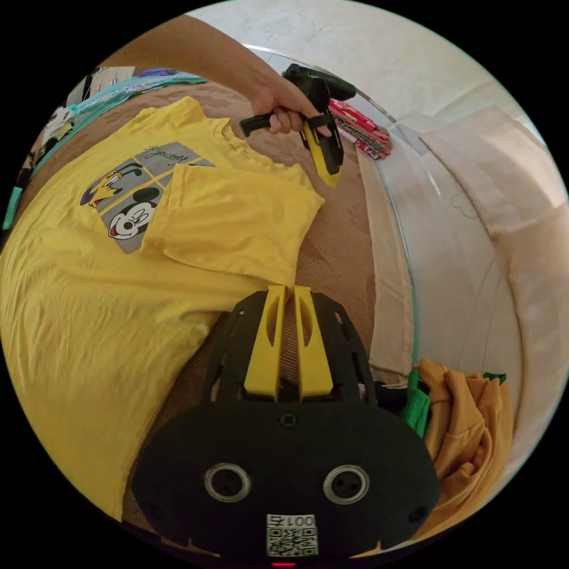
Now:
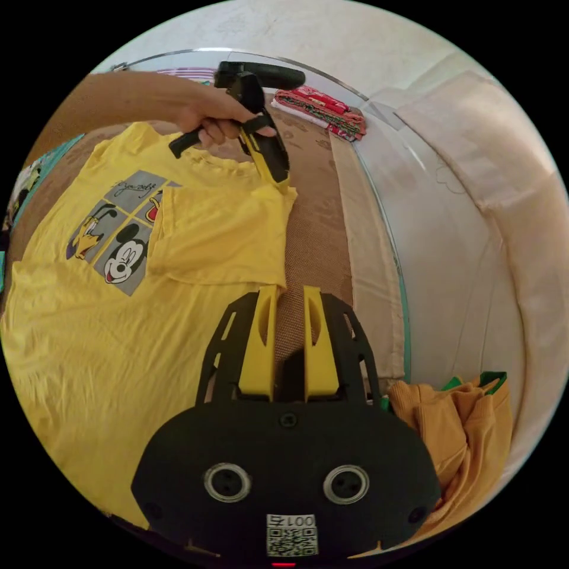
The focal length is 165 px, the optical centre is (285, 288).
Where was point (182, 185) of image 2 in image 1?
[214, 165]
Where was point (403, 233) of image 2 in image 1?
[419, 251]
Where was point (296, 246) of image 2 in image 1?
[320, 242]
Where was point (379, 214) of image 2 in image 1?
[396, 231]
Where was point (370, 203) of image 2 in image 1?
[389, 218]
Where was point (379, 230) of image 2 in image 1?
[395, 245]
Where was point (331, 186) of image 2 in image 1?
[355, 196]
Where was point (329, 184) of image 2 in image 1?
[354, 193]
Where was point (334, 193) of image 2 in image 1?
[358, 202]
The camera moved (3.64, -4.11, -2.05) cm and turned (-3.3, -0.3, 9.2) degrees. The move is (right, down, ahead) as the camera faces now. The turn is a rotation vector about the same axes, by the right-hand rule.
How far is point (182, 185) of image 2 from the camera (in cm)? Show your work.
In image 1: (214, 165)
Lens distortion: too large to triangulate
Depth ≈ 32.2 cm
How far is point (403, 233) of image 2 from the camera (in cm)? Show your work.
In image 1: (419, 251)
Lens distortion: too large to triangulate
Depth ≈ 49.1 cm
